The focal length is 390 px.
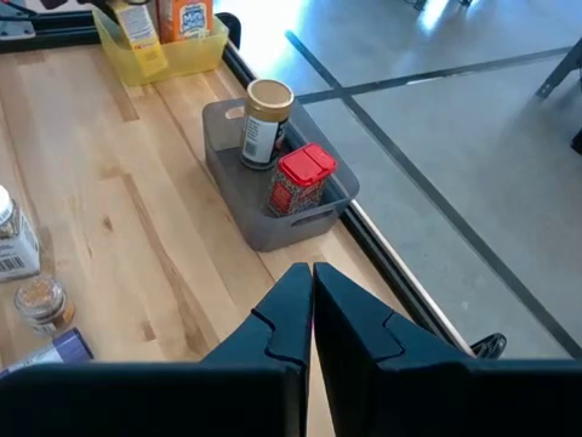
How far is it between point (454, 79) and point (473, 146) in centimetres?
64.8

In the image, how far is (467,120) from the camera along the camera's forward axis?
7.701 ft

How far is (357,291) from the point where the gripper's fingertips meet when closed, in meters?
0.025

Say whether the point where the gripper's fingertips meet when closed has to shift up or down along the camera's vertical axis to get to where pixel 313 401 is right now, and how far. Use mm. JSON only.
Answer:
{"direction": "down", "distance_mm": 165}

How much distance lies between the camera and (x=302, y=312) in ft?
0.245

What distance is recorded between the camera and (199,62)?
2.135 ft

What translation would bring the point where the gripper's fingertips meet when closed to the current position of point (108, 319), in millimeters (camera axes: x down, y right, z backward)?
(85, -194, -288)

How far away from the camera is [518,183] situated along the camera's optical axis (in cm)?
209.7

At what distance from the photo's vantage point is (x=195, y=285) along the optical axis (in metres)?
0.440

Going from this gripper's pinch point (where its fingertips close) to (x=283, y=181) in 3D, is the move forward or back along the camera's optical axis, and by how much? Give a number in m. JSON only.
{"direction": "forward", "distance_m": 0.363}

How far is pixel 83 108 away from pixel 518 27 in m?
3.821

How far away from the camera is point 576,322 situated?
1.633 m

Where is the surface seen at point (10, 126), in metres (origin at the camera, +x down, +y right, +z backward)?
(-0.122, -0.375, -0.513)

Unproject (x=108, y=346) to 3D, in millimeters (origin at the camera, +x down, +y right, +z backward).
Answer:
(126, -180, -382)

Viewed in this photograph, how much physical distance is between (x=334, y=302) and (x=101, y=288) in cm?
39.8

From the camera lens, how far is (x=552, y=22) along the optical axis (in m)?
3.540

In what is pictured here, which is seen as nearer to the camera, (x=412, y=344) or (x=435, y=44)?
(x=412, y=344)

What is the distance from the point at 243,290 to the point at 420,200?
156.6 cm

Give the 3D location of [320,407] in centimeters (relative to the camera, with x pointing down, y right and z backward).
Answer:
(18.8, 2.9, -39.4)

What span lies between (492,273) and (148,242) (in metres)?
1.620

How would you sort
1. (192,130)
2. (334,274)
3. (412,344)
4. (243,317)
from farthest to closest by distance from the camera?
(192,130) → (243,317) → (334,274) → (412,344)

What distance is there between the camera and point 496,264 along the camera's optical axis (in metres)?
1.728

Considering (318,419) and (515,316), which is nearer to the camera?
(318,419)

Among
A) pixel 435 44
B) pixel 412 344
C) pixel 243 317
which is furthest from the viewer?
pixel 435 44

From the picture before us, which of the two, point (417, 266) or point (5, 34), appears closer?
point (5, 34)

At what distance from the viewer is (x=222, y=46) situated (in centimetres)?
65.0

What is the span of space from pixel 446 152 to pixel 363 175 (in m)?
0.567
